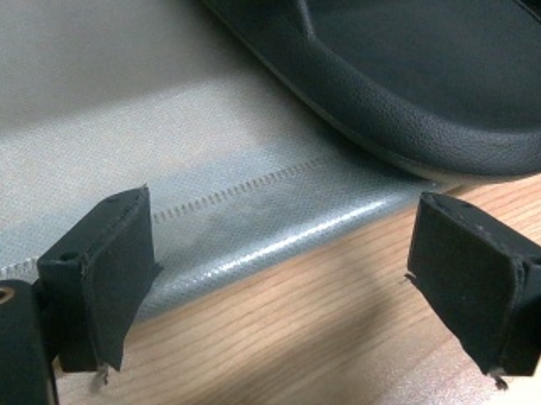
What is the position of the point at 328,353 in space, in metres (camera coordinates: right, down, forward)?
(0.016, 0.041, 0.101)

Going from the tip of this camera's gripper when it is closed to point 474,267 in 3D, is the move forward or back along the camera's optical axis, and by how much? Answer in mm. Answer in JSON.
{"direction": "back", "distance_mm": 44}

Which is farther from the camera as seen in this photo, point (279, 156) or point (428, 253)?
point (279, 156)

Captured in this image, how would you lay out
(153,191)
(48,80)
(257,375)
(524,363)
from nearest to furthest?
1. (524,363)
2. (257,375)
3. (153,191)
4. (48,80)

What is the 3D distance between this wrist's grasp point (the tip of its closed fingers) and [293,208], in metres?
0.009

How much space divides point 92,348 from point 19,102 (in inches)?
4.44

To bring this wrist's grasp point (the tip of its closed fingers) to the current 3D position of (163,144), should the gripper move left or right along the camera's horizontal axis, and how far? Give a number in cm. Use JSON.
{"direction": "left", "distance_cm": 4.1}

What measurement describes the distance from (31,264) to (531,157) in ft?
0.47

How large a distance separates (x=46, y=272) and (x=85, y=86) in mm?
104

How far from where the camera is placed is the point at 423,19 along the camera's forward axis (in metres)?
0.13

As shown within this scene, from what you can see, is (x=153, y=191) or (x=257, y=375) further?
(x=153, y=191)

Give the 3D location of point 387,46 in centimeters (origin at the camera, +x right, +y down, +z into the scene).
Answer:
(3.7, -4.9, 11.8)

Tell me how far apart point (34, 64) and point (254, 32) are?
0.303 feet

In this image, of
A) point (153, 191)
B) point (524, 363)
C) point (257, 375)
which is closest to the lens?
point (524, 363)

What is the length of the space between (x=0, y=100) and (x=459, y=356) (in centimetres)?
17.6

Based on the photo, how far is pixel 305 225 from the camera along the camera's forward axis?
115 millimetres

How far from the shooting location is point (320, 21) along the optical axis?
4.77 inches

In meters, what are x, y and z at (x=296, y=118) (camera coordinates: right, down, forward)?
(0.010, -0.032, 0.142)

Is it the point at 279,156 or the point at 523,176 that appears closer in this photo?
the point at 523,176

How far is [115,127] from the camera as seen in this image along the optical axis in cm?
13.0

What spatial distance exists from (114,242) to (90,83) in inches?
3.90

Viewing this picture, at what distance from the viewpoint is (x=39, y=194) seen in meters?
0.11

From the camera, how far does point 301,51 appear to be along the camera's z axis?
0.11m

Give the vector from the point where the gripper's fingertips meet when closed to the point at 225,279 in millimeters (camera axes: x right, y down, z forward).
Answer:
(-16, 14, -9)

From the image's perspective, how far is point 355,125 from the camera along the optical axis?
0.11 meters

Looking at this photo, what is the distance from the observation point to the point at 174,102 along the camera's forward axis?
140mm

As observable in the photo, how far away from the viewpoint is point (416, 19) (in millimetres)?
128
